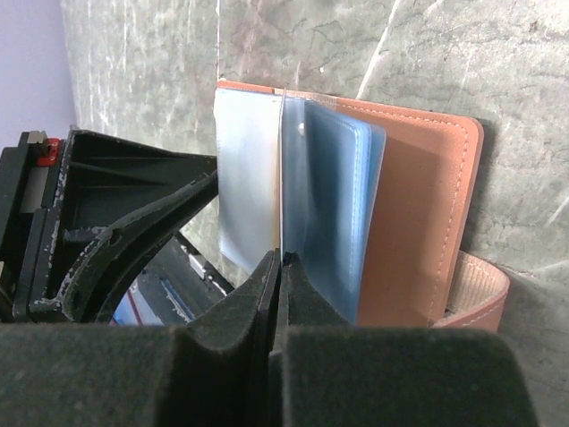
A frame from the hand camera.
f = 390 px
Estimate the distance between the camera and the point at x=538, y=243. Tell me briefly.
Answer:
103 mm from the camera.
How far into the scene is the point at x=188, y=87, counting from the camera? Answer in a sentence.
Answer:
I'd estimate 266 mm.
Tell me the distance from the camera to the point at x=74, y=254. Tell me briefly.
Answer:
Depth: 172 mm.
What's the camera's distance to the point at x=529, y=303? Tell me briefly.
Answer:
108 mm, roughly.
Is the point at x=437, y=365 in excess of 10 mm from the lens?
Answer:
yes
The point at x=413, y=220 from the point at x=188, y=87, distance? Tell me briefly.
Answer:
Roughly 196 mm.
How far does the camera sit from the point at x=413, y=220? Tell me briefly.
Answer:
Approximately 129 mm.
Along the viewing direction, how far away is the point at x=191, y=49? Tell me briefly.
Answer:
254 mm.
